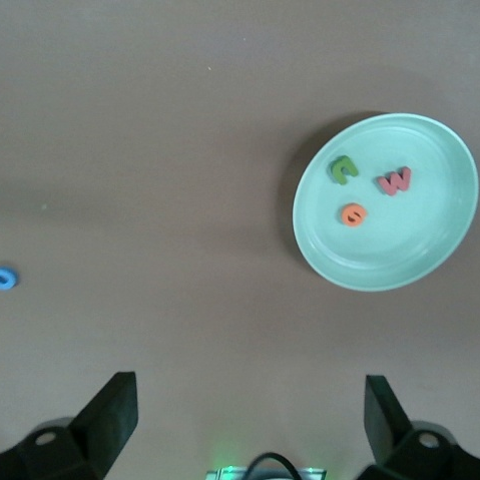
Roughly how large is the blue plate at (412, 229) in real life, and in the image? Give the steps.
True span ≈ 19.8 cm
Opposite edges: (317, 270), (454, 133)
Span in pixels = √((454 - 317)² + (270 - 133)²) = 194 px
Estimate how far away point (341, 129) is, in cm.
38.8
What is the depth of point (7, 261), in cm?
41.1
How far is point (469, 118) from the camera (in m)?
0.398
